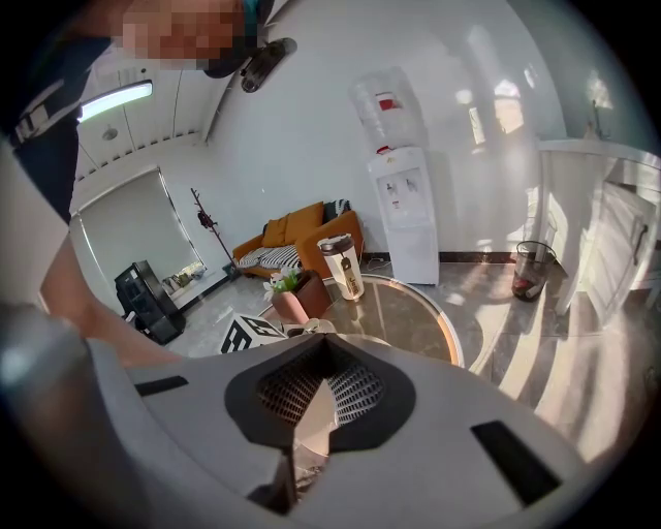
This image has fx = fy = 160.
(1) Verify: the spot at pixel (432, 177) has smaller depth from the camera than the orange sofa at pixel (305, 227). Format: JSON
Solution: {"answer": true}
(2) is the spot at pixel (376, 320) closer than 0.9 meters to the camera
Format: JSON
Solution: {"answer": true}
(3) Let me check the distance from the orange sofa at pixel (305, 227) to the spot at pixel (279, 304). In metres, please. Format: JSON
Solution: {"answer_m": 1.126}
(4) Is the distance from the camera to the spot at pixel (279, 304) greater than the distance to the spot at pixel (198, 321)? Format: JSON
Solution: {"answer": false}
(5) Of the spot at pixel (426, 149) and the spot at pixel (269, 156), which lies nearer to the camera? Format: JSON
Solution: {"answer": "spot at pixel (426, 149)"}
